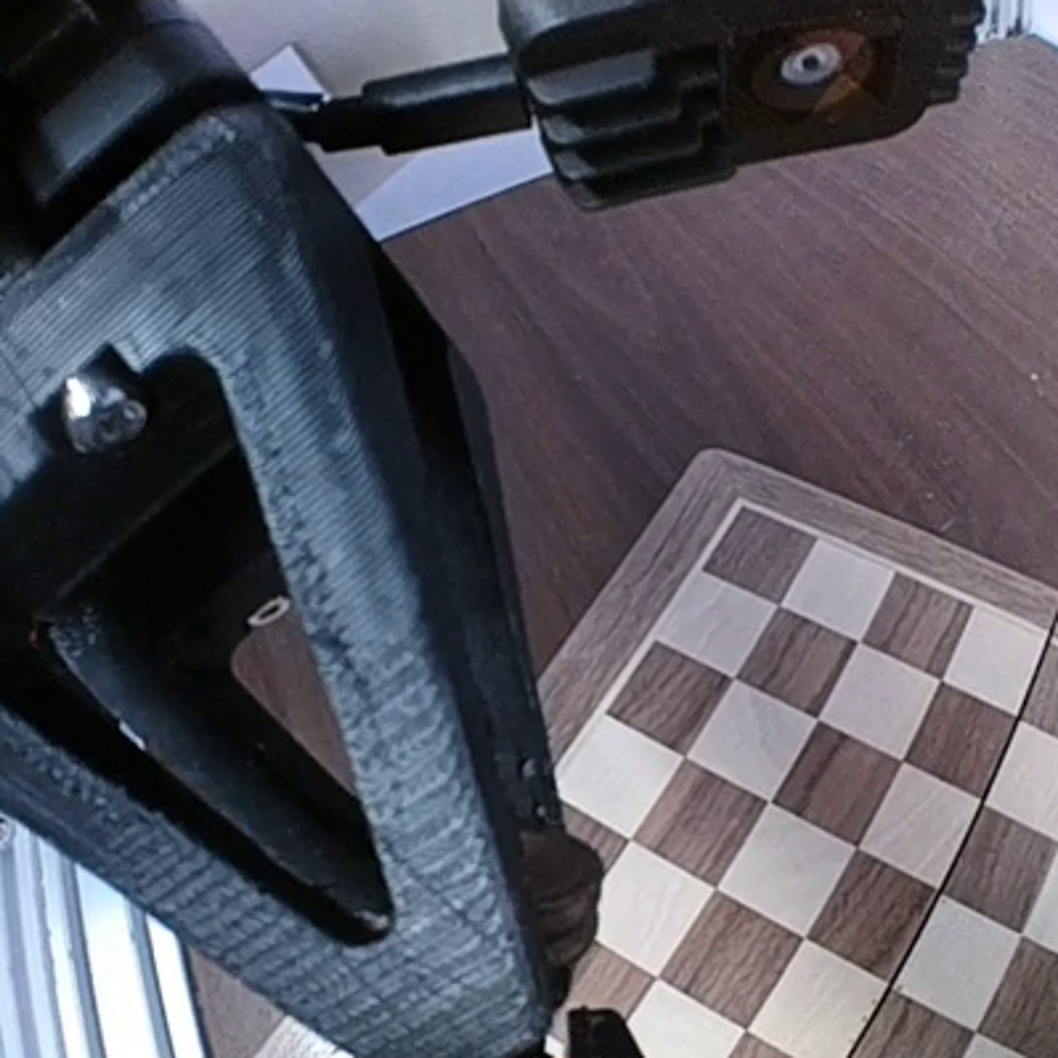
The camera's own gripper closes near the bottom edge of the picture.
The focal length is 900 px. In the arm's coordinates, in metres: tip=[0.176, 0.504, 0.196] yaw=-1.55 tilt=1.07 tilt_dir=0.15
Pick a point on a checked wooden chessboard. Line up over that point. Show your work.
Checked wooden chessboard: pixel (894, 794)
Going straight down, the gripper lands at: (494, 1055)
Error right in the image ≈ 0.087 m
Error up in the image ≈ 0.079 m
Image right, in the arm's axes = (cos(yaw), sin(yaw)) = (cos(-1.55), sin(-1.55)) = (0.021, -1.000)
Image up, in the arm's axes = (-sin(yaw), cos(yaw)) = (1.000, 0.021)
Move = error right × image right + error up × image up = 0.087 × (0.021, -1.000) + 0.079 × (1.000, 0.021) = (0.081, -0.085) m
Goal = tip + move = (0.176, 0.504) + (0.081, -0.085) = (0.257, 0.419) m
Distance to move = √(0.081² + (-0.085)²) = 0.117 m
Lined up already (within 0.02 m)? 0.117 ≥ 0.02, so no
